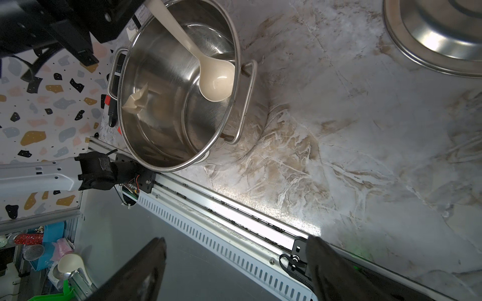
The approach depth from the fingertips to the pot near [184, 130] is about 36 centimeters.
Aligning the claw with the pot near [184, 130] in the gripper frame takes 14 centimeters to the left and 7 centimeters down.
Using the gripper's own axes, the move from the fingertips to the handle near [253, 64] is 2 centimeters to the right, 8 centimeters up and 15 centimeters forward.
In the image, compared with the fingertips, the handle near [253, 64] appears higher.
